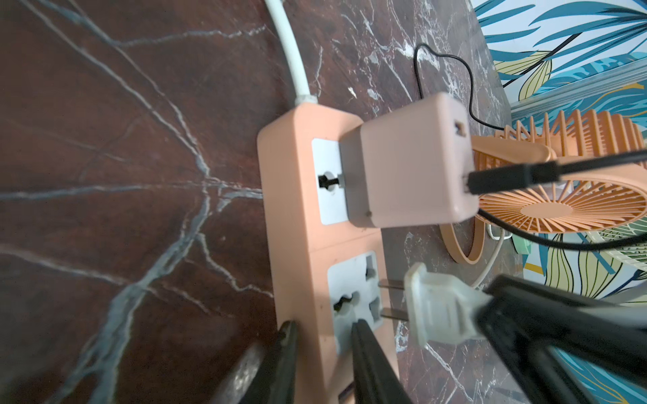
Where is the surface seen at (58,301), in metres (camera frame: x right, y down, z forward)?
(-0.074, 0.026, 0.063)

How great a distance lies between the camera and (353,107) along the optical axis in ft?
0.534

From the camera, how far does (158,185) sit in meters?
0.081

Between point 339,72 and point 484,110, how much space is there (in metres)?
0.413

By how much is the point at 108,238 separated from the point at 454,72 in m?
0.415

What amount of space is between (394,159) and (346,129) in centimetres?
3.2

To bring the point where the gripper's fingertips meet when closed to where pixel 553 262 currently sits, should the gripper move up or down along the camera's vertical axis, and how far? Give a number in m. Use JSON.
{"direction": "down", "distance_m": 0.090}

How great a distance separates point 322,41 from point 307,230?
0.124m

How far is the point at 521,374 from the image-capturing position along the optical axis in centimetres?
6.7

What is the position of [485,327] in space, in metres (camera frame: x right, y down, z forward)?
(0.052, 0.038, 0.072)

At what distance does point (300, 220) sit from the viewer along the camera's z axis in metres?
0.089

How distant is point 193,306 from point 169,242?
0.96 inches

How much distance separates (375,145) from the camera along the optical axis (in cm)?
8.6

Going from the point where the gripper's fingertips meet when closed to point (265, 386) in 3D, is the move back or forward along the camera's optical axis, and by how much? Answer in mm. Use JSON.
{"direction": "back", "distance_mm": 33}

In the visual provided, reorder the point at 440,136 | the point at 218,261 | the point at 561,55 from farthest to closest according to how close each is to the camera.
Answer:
the point at 561,55, the point at 218,261, the point at 440,136

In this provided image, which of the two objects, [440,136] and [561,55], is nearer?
[440,136]

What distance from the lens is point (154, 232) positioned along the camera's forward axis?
3.12 inches

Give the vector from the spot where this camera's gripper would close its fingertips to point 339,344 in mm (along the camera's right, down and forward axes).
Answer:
(7, 3, -5)

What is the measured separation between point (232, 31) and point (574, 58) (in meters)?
0.835

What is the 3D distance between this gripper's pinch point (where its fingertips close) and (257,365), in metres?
0.033

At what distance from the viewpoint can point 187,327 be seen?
0.083 m

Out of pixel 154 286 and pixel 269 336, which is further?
pixel 269 336

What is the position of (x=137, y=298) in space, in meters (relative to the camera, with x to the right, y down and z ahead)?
(-0.061, 0.030, 0.075)

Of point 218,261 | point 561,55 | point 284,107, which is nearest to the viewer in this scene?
point 218,261

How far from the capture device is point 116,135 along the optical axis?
75mm

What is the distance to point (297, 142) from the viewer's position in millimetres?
88
